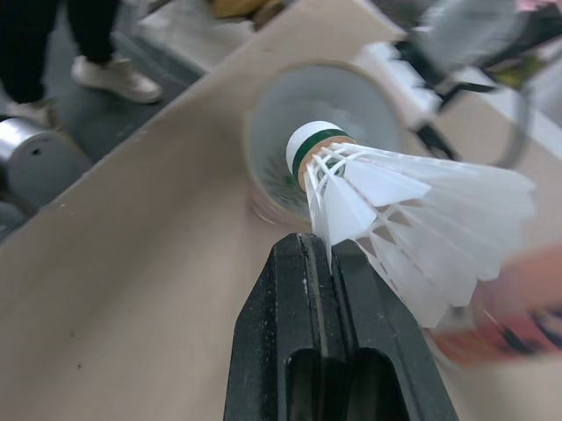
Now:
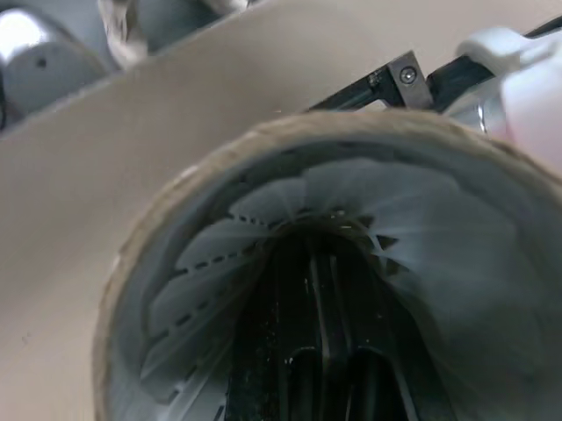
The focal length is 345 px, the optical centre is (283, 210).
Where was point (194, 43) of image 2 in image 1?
[186, 98]
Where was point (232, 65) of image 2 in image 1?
[214, 107]
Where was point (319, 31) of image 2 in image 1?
[259, 78]
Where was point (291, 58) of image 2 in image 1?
[248, 97]
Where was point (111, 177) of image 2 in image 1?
[163, 187]
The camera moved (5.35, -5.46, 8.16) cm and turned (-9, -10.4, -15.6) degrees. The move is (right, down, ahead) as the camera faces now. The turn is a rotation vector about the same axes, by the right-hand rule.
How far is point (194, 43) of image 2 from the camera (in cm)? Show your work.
Match in image 1: (186, 98)
Lens distortion: small
With the camera's turn undone = (186, 98) rotated by (9, 10.4, 15.6) degrees = (288, 24)
Shift in x = 288 - 194 = 94 px
Pixels from centre = 288 - 283 = 5 px
Depth = (focal length * move right - pixels from centre * move ahead) / shift = (345 * 5.35 - 5 * 8.16) / 94 = (1845.75 - 40.8) / 94 = 1804.95 / 94 = 19.2 cm
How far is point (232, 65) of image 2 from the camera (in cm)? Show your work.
Match in image 1: (214, 107)
Lens distortion: small
With the camera's turn undone = (214, 107) rotated by (9, 10.4, 15.6) degrees = (314, 40)
Shift in x = 314 - 232 = 82 px
Pixels from centre = 314 - 283 = 31 px
Depth = (focal length * move right - pixels from centre * move ahead) / shift = (345 * 5.35 - 31 * 8.16) / 82 = (1845.75 - 252.96) / 82 = 1592.79 / 82 = 19.4 cm
